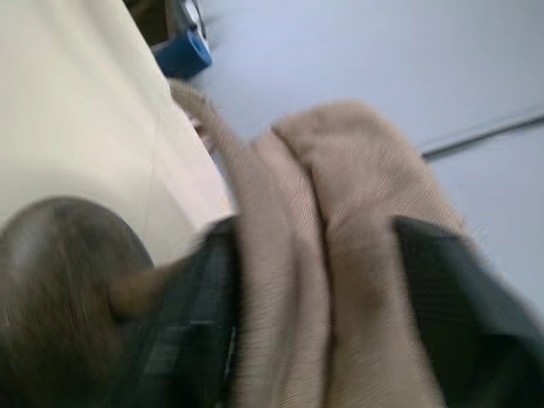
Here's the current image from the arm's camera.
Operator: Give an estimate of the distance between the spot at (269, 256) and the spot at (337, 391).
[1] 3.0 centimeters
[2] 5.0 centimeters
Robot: [2]
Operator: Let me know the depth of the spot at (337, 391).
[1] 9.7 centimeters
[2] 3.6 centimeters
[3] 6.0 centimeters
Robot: [1]
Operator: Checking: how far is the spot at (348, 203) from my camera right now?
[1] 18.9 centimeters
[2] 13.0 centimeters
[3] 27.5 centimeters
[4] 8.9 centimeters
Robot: [2]
